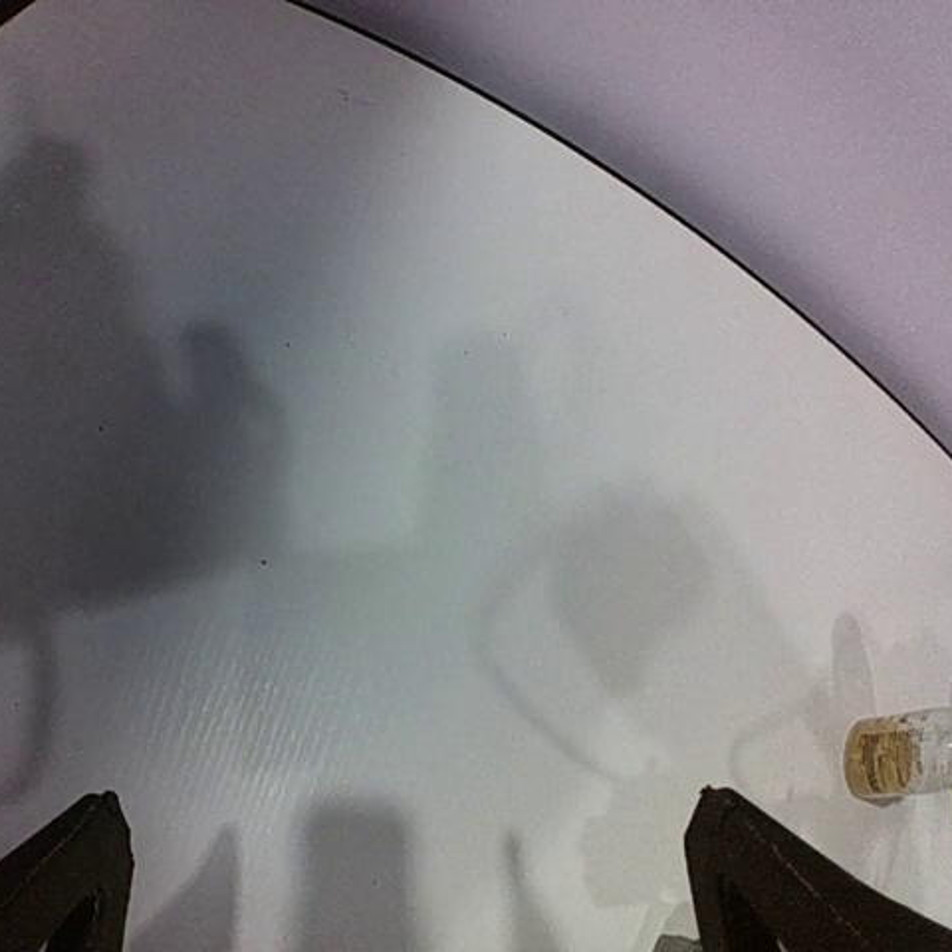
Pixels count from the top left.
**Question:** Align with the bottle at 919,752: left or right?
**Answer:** right

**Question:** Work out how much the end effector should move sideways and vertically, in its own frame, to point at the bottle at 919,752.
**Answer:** 11.4 in right / 6.3 in down

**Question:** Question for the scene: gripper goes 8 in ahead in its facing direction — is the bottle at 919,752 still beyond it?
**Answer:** no

